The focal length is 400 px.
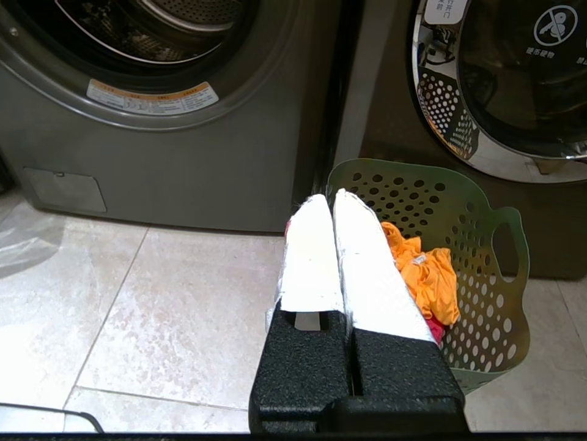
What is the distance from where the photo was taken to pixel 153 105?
0.73 meters

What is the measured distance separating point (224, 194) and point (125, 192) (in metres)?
0.22

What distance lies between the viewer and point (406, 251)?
2.557ft

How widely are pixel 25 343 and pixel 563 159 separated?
1036 mm

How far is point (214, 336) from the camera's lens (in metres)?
0.79

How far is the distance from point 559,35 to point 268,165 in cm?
52.6

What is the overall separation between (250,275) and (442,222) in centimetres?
42.8

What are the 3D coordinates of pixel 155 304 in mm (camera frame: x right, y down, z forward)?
(-290, 176, 827)

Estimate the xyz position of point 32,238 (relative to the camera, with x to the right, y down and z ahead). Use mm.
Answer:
(-611, 42, 924)

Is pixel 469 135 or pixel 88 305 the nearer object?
pixel 469 135

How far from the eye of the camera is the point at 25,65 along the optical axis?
2.266 feet

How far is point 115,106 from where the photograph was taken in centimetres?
73.7

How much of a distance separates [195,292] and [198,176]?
0.25 meters

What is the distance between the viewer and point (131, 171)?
83.6 centimetres

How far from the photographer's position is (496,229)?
0.66 metres

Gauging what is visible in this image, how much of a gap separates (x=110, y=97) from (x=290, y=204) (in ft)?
1.36

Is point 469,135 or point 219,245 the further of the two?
point 219,245

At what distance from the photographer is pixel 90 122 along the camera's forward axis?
748mm

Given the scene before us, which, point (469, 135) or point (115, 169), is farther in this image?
point (115, 169)

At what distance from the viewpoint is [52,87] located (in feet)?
2.34

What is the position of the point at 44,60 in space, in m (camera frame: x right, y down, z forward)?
(-0.434, -0.279, 0.690)
